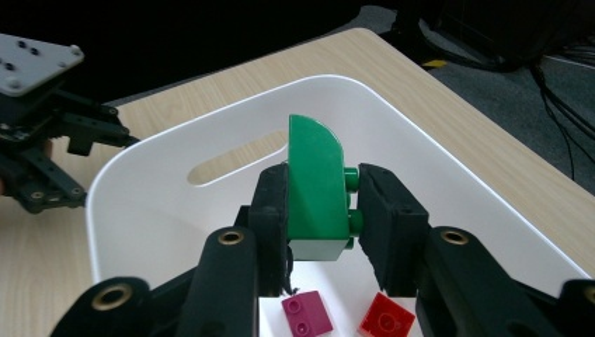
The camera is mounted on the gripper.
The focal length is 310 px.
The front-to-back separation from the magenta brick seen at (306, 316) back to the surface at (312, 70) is 23.5 cm.
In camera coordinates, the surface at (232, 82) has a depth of 44.5 cm.
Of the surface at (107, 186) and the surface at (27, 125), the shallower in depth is the surface at (107, 186).
